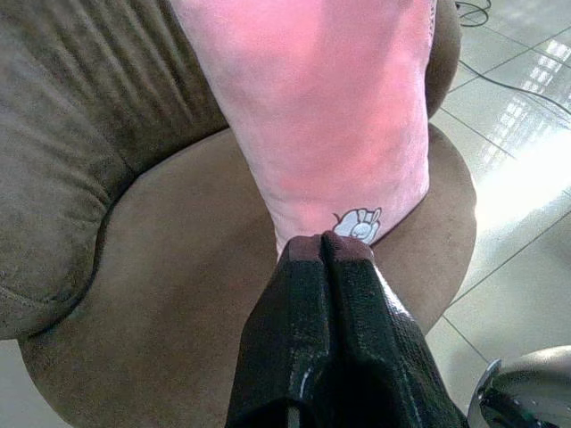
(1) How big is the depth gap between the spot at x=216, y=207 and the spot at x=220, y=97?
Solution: About 0.217 m.
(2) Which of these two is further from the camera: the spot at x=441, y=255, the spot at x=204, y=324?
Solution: It would be the spot at x=441, y=255.
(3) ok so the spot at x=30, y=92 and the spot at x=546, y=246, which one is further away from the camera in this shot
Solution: Looks like the spot at x=546, y=246.
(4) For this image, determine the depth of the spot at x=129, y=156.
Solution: 0.591 m or so.
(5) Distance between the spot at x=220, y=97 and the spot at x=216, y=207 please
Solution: The distance is about 0.243 m.
